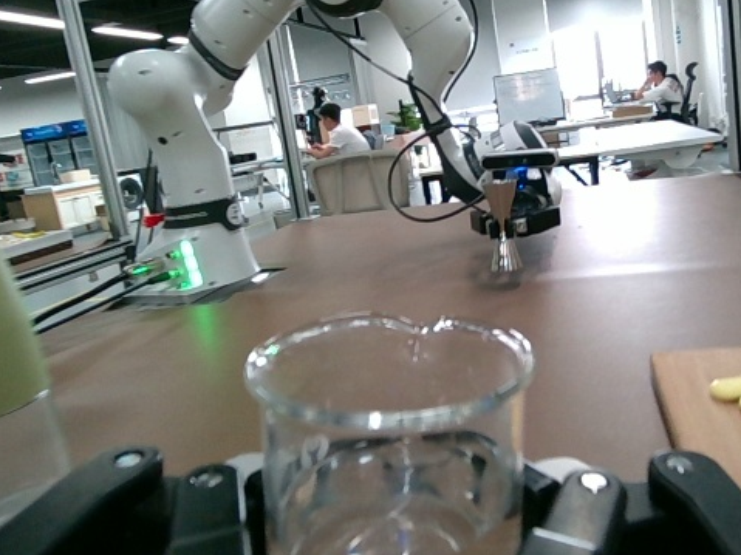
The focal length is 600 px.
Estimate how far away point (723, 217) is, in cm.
101.5
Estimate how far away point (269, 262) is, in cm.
117.7
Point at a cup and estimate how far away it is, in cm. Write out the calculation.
Position in the image: (389, 427)
Endpoints: (263, 444), (522, 444)
Span in the image = 522 − 263 = 259 px
Actual span ≈ 5.6 cm
Distance from the camera = focal length × actual span ÷ span in the image = 600 × 5.6 ÷ 259 = 13.0 cm
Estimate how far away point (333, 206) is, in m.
2.660
